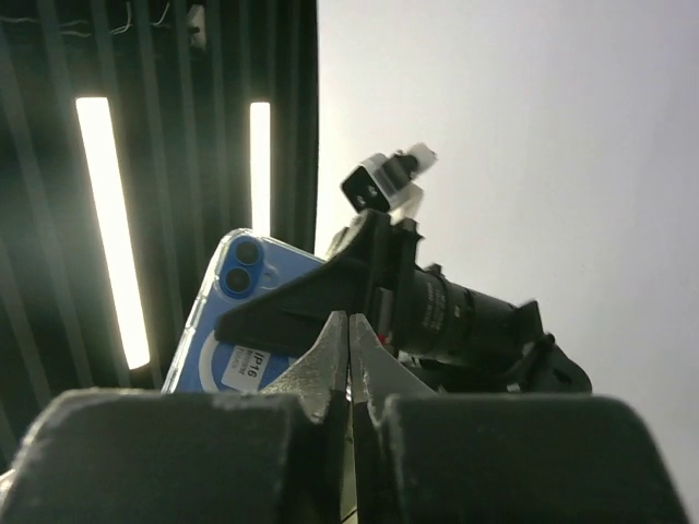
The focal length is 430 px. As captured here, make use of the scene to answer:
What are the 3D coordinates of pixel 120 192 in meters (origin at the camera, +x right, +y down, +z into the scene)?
(-0.941, -0.299, 1.713)

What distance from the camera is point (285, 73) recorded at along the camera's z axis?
2208 millimetres

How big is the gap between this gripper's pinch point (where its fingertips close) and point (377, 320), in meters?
0.104

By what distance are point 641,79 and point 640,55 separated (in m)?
0.026

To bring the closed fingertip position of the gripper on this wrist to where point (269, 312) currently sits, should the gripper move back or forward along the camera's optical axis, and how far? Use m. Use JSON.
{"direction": "forward", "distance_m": 0.092}

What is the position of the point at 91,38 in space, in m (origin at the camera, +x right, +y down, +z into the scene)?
(-0.944, -0.820, 1.520)

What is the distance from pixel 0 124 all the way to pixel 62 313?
0.724 metres

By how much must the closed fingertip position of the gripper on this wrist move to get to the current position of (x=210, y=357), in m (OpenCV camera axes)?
(-0.073, 0.028, 0.074)

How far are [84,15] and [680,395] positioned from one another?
1.968 metres

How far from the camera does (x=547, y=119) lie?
1.831ft

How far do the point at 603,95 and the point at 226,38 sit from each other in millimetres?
1888

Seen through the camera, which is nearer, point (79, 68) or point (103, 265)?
point (79, 68)

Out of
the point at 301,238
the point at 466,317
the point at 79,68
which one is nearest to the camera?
the point at 466,317

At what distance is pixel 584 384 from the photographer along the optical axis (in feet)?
1.031

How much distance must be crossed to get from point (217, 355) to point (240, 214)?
6.875 feet

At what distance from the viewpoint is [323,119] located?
800mm

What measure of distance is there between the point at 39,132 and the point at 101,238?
0.432 meters

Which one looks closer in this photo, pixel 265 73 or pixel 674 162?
pixel 674 162

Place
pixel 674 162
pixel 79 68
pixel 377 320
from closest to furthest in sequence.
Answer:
pixel 377 320 → pixel 674 162 → pixel 79 68

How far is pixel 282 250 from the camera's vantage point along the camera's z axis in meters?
0.262

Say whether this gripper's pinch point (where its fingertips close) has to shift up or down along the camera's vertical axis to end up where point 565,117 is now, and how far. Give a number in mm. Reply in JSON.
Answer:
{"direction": "up", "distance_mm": 211}

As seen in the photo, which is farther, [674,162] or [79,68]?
[79,68]

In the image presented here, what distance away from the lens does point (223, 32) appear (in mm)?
1930

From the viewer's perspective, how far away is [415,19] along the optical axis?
0.626m

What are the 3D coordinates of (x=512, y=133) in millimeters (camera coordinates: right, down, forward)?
(221, -185, 591)

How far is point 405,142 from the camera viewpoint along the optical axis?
2.310 ft

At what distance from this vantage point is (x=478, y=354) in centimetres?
29.2
